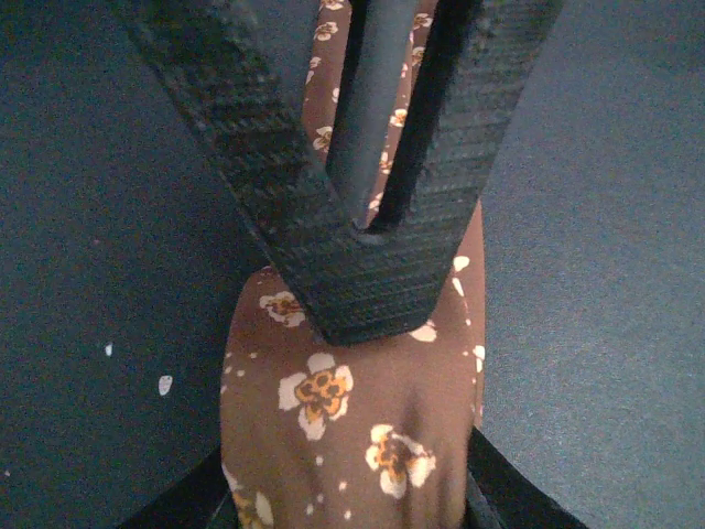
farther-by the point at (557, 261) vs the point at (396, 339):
2 in
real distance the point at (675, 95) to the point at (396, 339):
6 in
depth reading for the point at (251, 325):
3 in
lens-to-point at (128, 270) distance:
5 in
